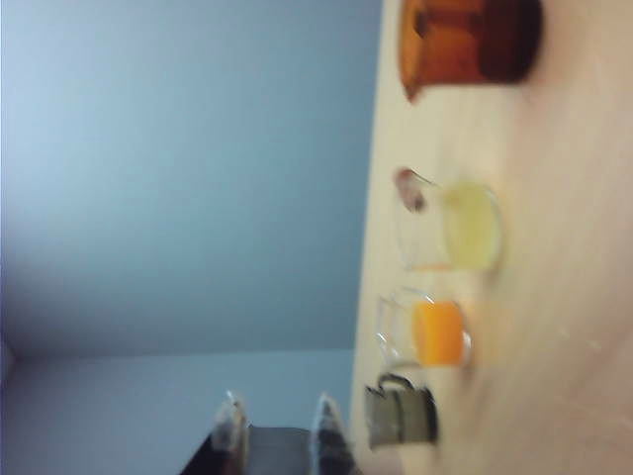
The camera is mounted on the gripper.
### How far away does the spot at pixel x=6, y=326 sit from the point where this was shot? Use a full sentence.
Along the camera's viewing axis, the spot at pixel x=6, y=326 is 2.40 meters out.

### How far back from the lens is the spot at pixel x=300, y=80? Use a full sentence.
The spot at pixel x=300, y=80 sits 1.54 meters from the camera.

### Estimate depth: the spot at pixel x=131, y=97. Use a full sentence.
The spot at pixel x=131, y=97 is at a depth of 1.55 meters.

